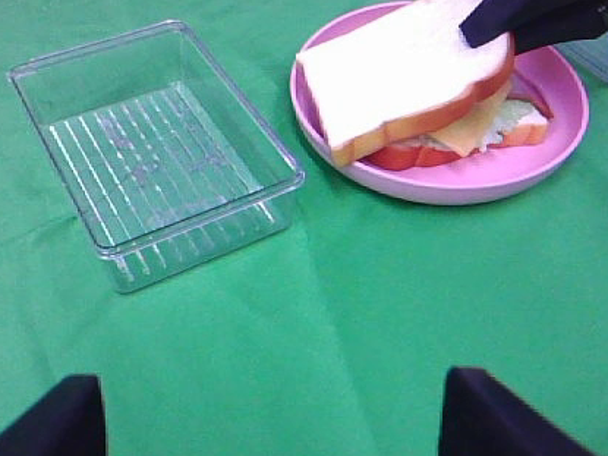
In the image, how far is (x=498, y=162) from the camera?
516 mm

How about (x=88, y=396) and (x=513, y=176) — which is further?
(x=513, y=176)

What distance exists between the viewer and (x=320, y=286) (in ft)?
1.462

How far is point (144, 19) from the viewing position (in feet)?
2.047

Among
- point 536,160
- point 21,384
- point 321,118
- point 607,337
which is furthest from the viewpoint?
point 536,160

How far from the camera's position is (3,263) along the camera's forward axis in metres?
0.445

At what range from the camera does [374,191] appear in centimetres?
50.0

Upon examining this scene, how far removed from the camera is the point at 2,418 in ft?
1.242

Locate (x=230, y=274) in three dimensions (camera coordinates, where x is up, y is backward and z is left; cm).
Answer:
(-2.9, -44.8, 4.6)

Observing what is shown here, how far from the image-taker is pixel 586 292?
45.3cm

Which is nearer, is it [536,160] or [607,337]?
[607,337]

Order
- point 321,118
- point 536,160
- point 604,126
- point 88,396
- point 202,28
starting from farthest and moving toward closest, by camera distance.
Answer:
point 202,28 → point 604,126 → point 536,160 → point 321,118 → point 88,396

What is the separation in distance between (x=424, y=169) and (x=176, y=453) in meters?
0.257

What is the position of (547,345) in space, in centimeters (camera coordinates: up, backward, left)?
(-6.8, -42.7, -14.0)

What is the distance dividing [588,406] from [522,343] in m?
0.047

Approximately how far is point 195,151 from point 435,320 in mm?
208

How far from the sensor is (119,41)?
523mm

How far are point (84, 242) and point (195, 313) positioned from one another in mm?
92

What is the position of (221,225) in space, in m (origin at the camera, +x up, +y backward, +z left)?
(0.002, -0.440, 0.050)

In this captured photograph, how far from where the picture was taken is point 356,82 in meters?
0.493

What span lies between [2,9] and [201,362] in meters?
0.403

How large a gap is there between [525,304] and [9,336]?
0.305m

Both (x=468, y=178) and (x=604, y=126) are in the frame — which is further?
(x=604, y=126)
